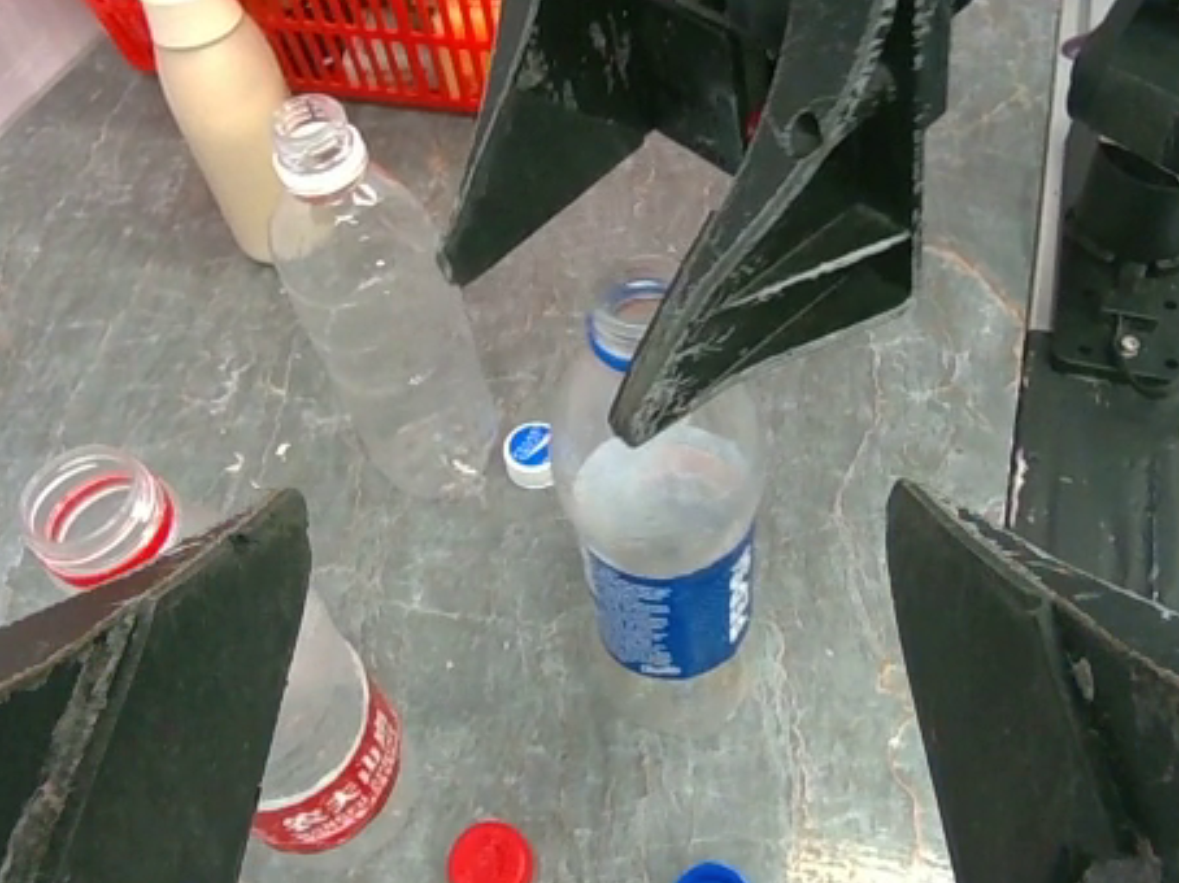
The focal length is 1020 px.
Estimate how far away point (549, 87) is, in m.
0.27
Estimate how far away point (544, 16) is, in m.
0.26
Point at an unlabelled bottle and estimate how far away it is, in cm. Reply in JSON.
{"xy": [354, 240], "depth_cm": 36.8}
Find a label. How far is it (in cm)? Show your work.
Position in the image: (666, 627)
Edge pixels: (602, 619), (749, 601)
Size in the image = √((749 - 602)² + (619 - 601)²) = 148 px
Real size ≈ 4.8 cm
Distance = focal length × real size / size in the image = 1020 × 4.8 / 148 = 33.1 cm
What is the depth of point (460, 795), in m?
0.41
